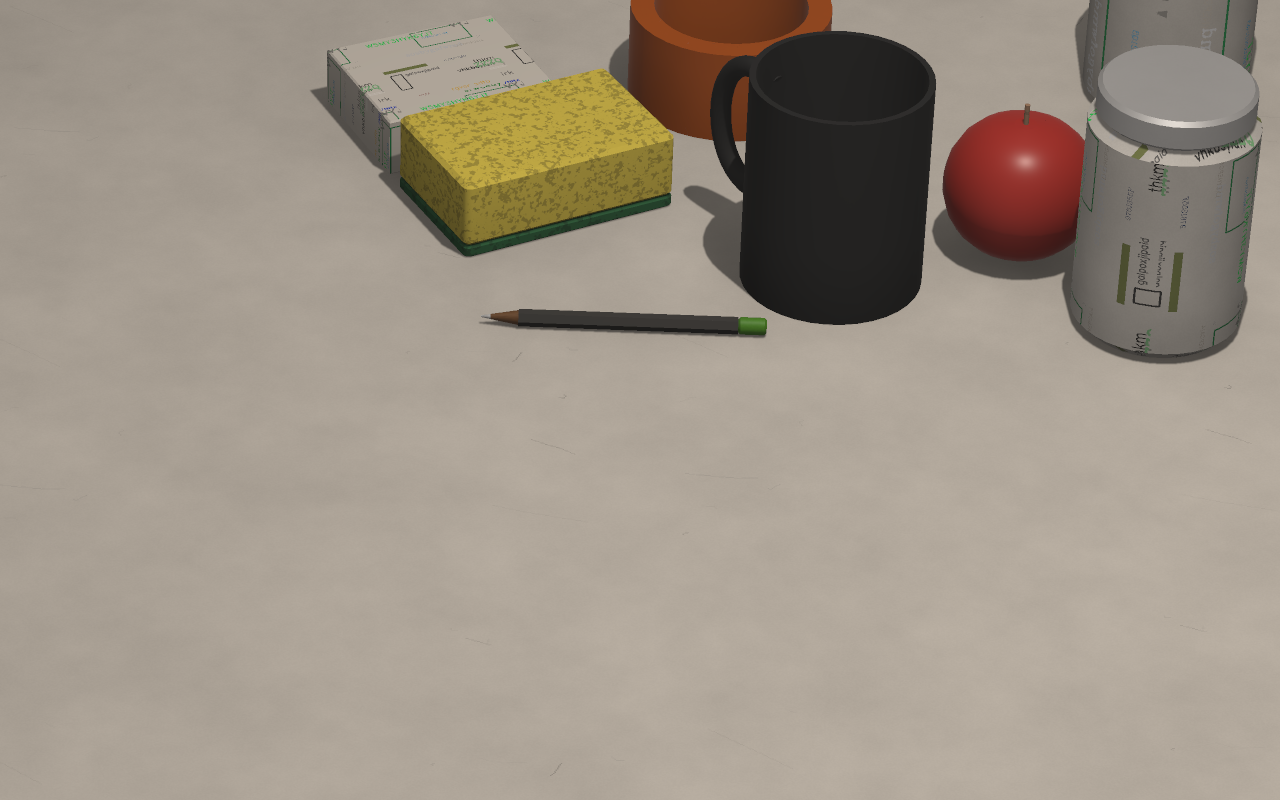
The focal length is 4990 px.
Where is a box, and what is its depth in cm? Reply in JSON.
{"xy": [422, 77], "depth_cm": 241.4}
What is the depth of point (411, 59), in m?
2.43
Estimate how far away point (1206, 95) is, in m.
2.23
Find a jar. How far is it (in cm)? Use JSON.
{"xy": [1166, 201], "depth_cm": 222.9}
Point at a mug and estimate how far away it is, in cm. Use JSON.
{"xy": [830, 173], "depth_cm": 225.2}
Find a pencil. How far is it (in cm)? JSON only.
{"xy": [632, 321], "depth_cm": 228.3}
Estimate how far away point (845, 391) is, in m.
2.25
